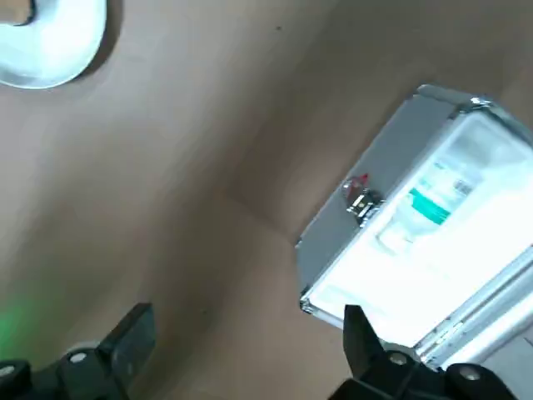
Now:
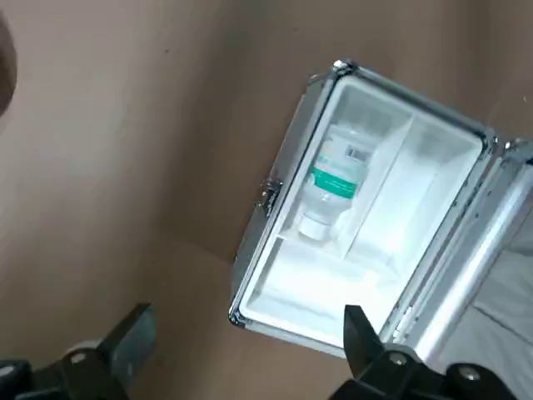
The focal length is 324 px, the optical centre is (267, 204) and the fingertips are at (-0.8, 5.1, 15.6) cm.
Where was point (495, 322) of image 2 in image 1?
out of view
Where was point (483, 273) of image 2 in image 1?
out of view
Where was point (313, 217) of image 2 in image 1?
[399, 232]
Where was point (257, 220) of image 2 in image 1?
[337, 217]
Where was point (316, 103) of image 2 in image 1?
[438, 131]
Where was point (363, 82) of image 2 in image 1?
[490, 119]
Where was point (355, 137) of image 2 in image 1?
[465, 171]
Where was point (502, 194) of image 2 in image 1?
out of view
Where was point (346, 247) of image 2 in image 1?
[422, 263]
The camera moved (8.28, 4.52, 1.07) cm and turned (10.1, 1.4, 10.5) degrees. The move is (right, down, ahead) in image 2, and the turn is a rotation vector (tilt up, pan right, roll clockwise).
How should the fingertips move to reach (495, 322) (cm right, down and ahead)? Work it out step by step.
Match in image 1: out of view, so can't triangulate
Depth by eye: about 26.0 cm
Right of the camera = (x - centre x) * depth / focal length = (495 - 267) * 26.0 / 324 = 18.3 cm
Down from the camera = (y - centre y) * depth / focal length = (322 - 204) * 26.0 / 324 = 9.5 cm
Offset = (right, down, depth) - fingertips = (18.3, 9.5, 26.0) - (-0.8, 5.1, 15.6) = (19.1, 4.4, 10.4) cm
Between the fingers? no
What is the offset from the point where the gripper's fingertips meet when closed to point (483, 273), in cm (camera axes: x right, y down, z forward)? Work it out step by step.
Match in image 1: out of view, so can't triangulate
Depth by eye: about 28.3 cm
Right of the camera: about 19.0 cm
Down from the camera: about 6.1 cm
Offset = (right, down, depth) - fingertips = (19.0, 6.1, 28.3) - (-0.8, 5.1, 15.6) = (19.8, 1.0, 12.7) cm
Between the fingers? no
